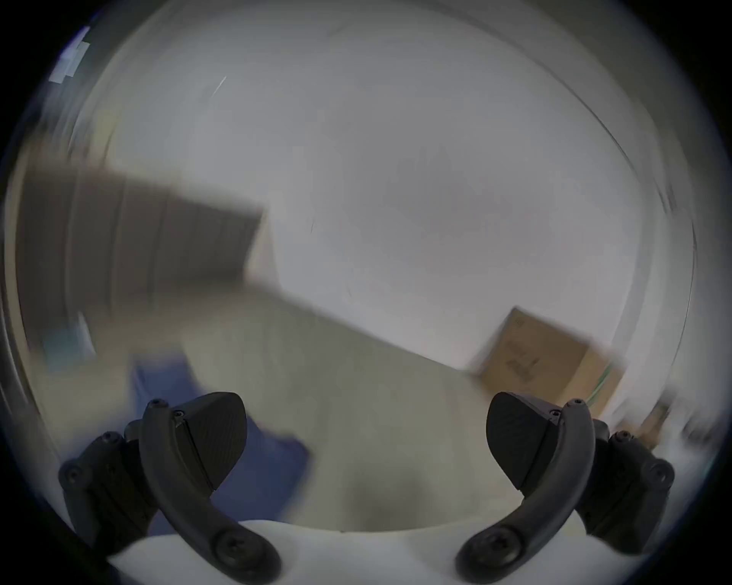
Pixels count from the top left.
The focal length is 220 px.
Q1. Quick check: how far is the spot at pixel (196, 381) from the shirt located at (262, 466)? Report lengths in cm.
A1. About 26.7 cm.

Q2. Quick check: how far is the spot at pixel (255, 417) from the spot at pixel (549, 268)? Report lengths in cm.
A2. About 160.2 cm.

Q3. Quick check: how far is the spot at pixel (506, 356) from the spot at pixel (479, 237)? Report lengths in cm.
A3. About 67.5 cm.

Q4. Quick check: how far is the spot at pixel (471, 209) from the spot at pixel (406, 302)? Report lengths in cm.
A4. About 62.3 cm.

Q5. how far away is the shirt located at (262, 466) from the camera in this shot
Report lengths in cm.
A5. About 28.4 cm.

Q6. Compared with the spot at pixel (406, 302), is the spot at pixel (196, 381) farther from the camera? Return a boolean.
A6. False

Q7. The spot at pixel (506, 356) or the spot at pixel (255, 417), farther from camera?
A7. The spot at pixel (506, 356).

